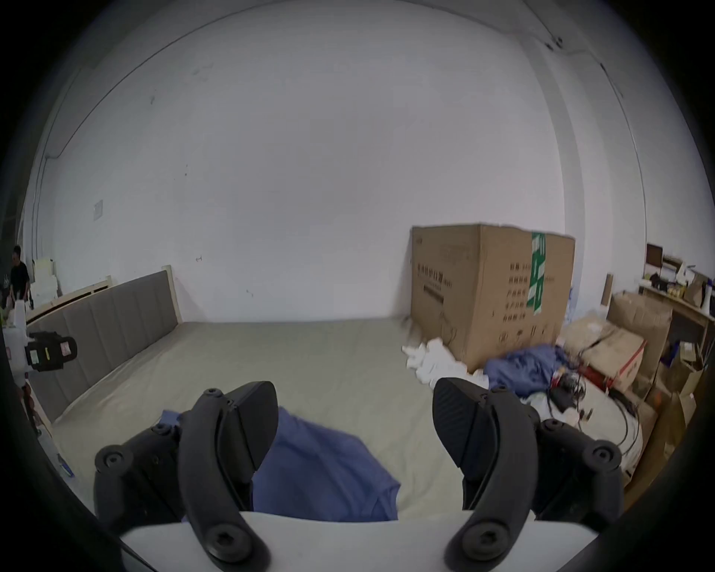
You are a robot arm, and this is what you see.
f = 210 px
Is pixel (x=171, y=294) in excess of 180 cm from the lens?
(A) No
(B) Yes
(A) No
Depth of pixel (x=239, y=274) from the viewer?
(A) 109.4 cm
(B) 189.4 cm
(A) 109.4 cm
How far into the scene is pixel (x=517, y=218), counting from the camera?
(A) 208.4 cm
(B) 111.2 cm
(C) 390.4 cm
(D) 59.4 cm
(B) 111.2 cm
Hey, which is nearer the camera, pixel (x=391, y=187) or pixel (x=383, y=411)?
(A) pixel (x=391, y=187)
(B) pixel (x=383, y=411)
(B) pixel (x=383, y=411)
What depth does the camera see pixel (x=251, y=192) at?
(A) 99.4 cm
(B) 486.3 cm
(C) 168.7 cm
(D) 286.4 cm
(A) 99.4 cm
